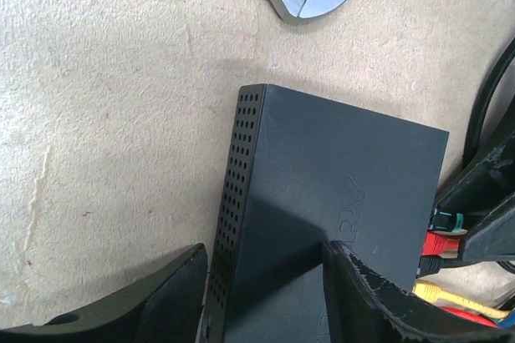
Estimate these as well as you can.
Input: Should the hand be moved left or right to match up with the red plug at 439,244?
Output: right
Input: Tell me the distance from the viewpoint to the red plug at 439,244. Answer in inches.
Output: about 8.0 inches
